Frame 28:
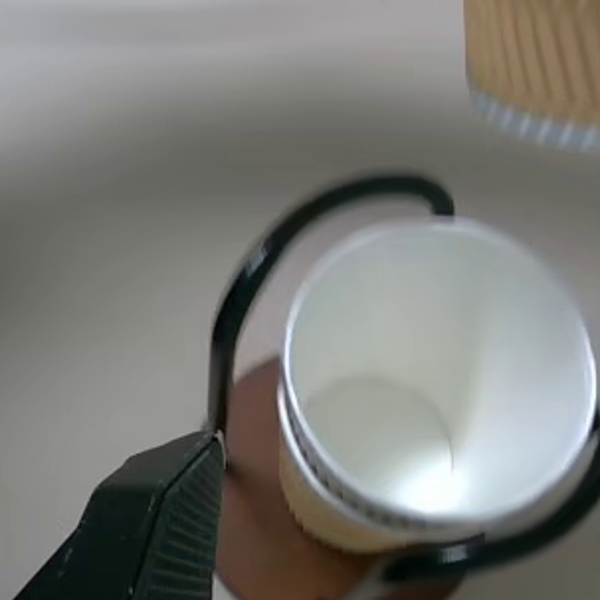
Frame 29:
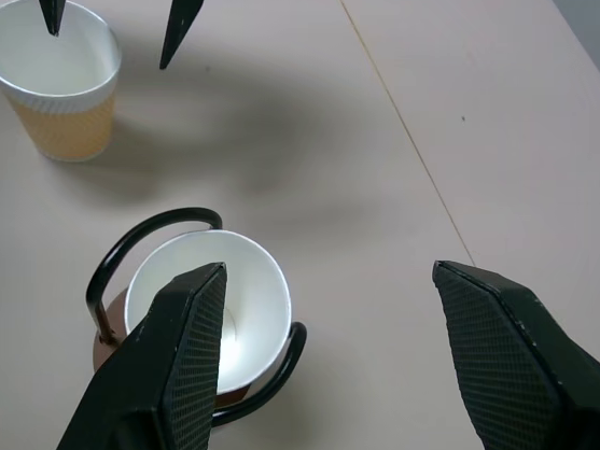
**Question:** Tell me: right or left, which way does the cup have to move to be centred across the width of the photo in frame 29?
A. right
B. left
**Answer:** A

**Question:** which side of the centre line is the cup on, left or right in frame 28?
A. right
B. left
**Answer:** A

